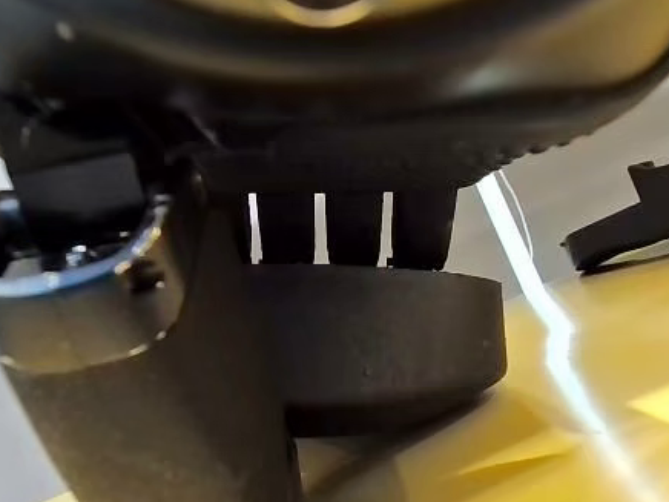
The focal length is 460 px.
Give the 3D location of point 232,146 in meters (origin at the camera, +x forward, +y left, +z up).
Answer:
(0.060, 0.013, 0.013)

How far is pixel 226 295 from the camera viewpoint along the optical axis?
0.201 ft

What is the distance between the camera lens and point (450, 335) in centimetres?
10.0

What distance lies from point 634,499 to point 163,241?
0.244 feet

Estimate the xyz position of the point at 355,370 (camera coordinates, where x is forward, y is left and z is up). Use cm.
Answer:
(8.8, -0.4, -2.3)

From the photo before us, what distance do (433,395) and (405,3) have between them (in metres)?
0.075

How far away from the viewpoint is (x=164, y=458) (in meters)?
0.058

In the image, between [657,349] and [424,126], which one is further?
[657,349]

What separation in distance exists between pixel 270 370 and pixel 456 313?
0.157ft

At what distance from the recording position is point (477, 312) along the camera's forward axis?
4.19 inches

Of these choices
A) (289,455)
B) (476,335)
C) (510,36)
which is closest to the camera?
(510,36)

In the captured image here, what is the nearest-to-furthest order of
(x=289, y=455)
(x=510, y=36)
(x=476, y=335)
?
(x=510, y=36)
(x=289, y=455)
(x=476, y=335)

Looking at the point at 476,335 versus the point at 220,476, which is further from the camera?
the point at 476,335

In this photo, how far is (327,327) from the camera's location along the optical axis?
0.285 ft

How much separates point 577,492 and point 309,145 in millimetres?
67

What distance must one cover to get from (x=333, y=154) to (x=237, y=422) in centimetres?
3.9

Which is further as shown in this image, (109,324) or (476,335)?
(476,335)

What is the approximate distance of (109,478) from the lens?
0.058 meters

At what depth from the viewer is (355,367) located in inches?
3.47

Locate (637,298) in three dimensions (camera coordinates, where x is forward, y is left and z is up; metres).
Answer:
(0.183, -0.116, -0.019)

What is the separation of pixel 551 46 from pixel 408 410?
72mm

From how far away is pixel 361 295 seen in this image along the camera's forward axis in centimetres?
9.0

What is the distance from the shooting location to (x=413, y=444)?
0.115 meters
